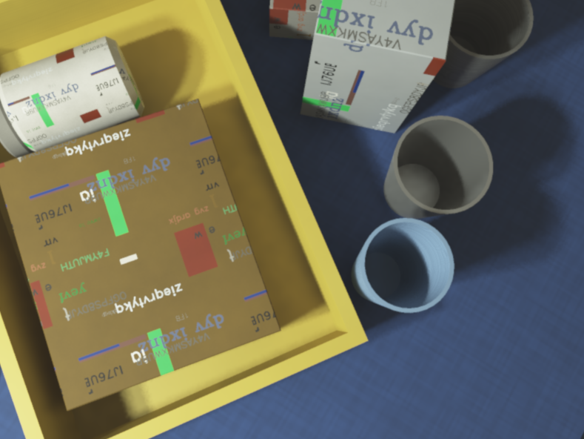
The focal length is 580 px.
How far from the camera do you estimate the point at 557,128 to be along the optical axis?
1.835 feet

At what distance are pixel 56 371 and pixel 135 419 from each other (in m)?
0.09

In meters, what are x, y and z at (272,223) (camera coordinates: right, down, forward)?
(-0.018, 0.004, 0.528)

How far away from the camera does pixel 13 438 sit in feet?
1.61

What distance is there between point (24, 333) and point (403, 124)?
1.247ft

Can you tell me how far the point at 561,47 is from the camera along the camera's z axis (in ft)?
1.88

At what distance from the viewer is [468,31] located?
554mm

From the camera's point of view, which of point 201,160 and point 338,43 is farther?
point 201,160

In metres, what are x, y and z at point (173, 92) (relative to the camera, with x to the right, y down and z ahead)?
(-0.112, -0.120, 0.544)

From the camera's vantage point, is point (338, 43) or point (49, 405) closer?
point (338, 43)

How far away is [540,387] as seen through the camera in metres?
0.52

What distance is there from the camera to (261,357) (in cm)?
50.8

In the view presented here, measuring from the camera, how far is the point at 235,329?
0.46m

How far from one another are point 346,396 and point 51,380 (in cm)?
25.0

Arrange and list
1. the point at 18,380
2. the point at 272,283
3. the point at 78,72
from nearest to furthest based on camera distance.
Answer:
the point at 18,380
the point at 78,72
the point at 272,283

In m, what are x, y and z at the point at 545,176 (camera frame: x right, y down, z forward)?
(0.243, -0.041, 0.551)

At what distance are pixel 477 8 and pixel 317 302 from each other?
30.3 cm

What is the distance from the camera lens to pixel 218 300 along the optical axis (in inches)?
18.04

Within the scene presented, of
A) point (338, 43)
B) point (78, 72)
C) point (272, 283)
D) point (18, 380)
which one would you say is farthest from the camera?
point (272, 283)

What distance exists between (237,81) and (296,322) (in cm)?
21.6

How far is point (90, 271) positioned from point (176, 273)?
68 mm

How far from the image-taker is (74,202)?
1.528 feet

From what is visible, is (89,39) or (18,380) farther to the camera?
(89,39)
